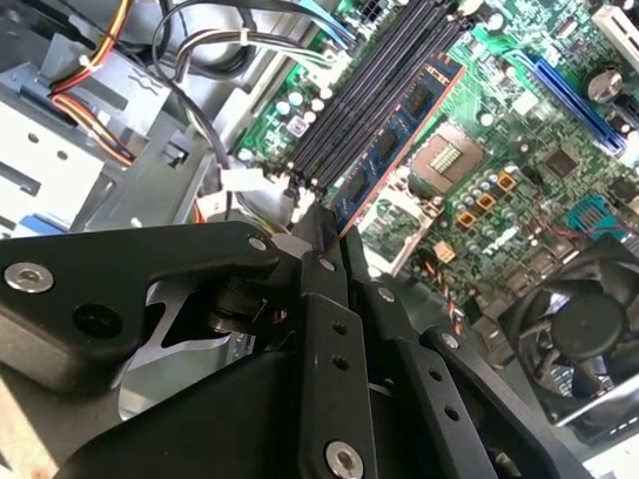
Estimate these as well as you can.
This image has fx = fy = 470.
**Pick the nearer of the ram near (398, 134) and the spot at (200, 325).**
spot at (200, 325)

**Pick the nearer of the spot at (7, 366) and the spot at (632, 100).**
spot at (7, 366)

**Pick the nearer of the spot at (35, 373) and the spot at (459, 209).**
spot at (35, 373)

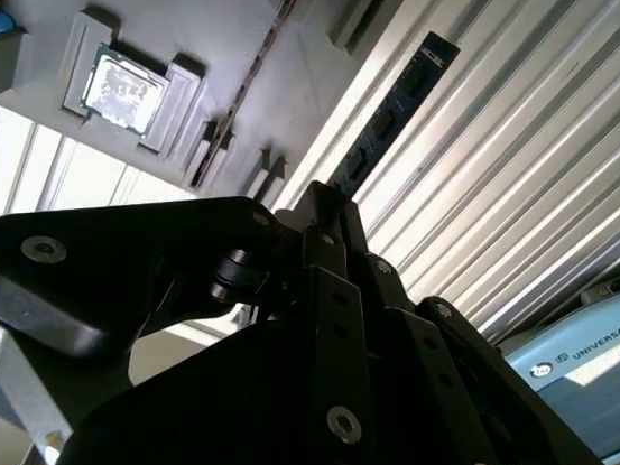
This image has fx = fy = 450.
**Pick the nearer of the ram near (392, 114) and the spot at (350, 304).**
spot at (350, 304)

**Pick the nearer of the spot at (86, 175) and the spot at (178, 84).**
spot at (178, 84)

**Pick the nearer of the spot at (530, 191) and the spot at (37, 18).**
spot at (37, 18)

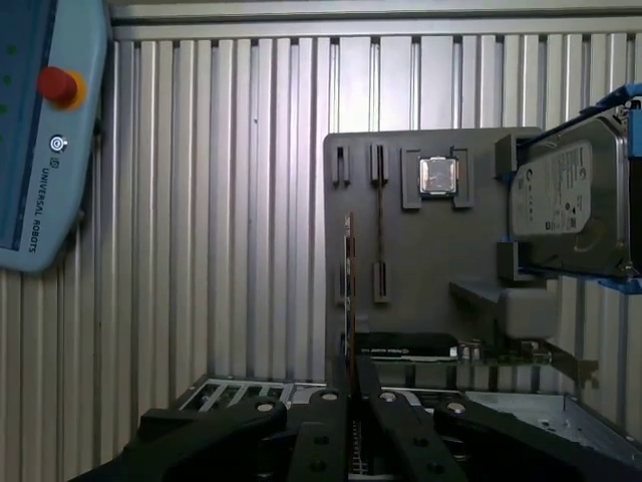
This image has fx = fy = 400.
**Pick the nearer of the hard drive near (568, 206) and the spot at (558, 338).**
hard drive near (568, 206)

